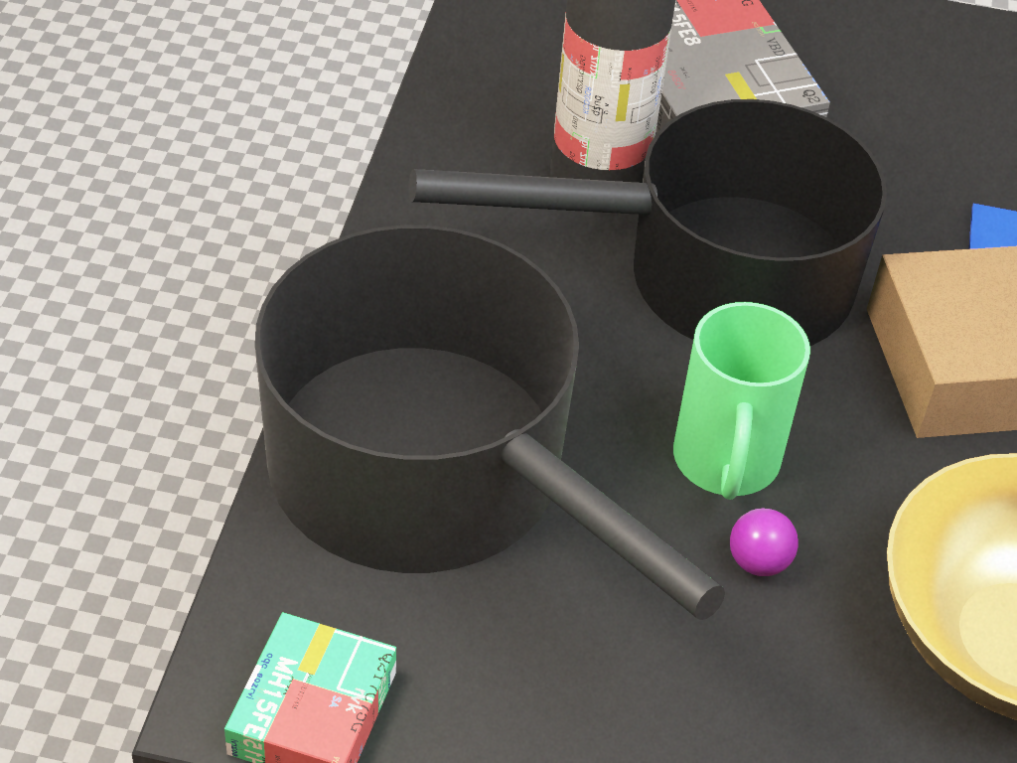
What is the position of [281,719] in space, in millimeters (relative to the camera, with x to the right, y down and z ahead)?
(-129, 192, 1043)

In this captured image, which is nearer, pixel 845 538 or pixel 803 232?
pixel 845 538

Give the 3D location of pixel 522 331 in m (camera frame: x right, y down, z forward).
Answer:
(0.010, -0.033, 1.224)

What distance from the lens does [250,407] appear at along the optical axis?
2183 mm

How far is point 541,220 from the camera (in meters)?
1.380

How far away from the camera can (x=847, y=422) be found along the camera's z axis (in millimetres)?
1260

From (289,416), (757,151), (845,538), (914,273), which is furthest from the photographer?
(757,151)

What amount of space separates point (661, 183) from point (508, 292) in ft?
0.659

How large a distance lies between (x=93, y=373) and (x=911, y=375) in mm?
1225

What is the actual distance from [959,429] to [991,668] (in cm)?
19.2

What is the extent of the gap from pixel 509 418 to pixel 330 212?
48.40 inches

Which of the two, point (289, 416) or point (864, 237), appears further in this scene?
point (864, 237)

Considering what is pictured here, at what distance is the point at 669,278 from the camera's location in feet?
4.208

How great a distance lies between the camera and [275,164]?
2477mm

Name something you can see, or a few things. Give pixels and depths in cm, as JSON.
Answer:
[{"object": "mug", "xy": [735, 410], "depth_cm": 115.0}]

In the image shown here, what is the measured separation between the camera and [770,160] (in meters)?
1.375

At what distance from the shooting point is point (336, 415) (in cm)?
123.2

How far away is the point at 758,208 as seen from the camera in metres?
1.397
